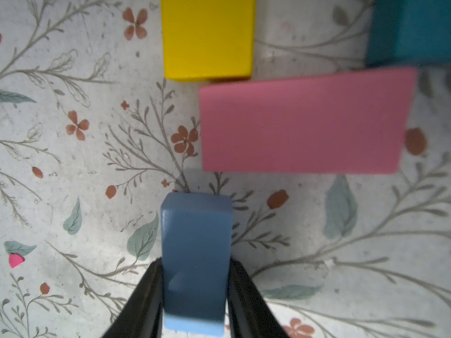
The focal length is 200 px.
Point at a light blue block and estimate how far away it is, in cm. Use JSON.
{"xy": [195, 216], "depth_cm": 8.0}
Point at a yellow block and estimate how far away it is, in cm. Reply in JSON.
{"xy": [207, 18], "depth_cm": 6.1}
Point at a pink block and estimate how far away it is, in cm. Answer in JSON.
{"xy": [327, 123], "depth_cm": 6.0}
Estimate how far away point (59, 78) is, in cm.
9.6
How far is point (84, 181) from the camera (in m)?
0.108
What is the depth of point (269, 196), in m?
0.084
